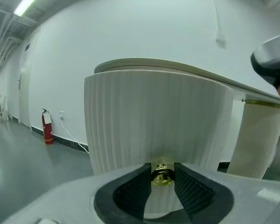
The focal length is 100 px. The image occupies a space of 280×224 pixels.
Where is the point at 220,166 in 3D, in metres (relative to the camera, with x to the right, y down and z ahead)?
(0.848, 0.611, 0.746)

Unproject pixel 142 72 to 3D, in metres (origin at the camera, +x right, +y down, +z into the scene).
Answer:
(0.001, -0.039, 0.095)

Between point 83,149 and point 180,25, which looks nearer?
point 180,25

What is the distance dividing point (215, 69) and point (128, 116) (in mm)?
953

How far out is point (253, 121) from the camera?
0.331m

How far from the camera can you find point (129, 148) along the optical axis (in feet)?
0.361

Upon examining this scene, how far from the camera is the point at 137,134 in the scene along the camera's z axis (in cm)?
10.5

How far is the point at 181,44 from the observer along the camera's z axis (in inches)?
28.59

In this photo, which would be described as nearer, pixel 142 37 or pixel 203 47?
pixel 203 47

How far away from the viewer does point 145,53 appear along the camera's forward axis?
83.4cm

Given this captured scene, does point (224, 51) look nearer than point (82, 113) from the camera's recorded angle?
Yes

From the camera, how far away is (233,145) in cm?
68.6

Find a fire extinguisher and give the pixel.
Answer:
(46, 126)

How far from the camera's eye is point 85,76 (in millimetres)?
1046

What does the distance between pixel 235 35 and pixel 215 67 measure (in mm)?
484

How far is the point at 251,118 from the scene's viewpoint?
0.354 meters

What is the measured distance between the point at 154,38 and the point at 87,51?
0.754 m

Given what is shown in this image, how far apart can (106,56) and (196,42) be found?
88.1 cm
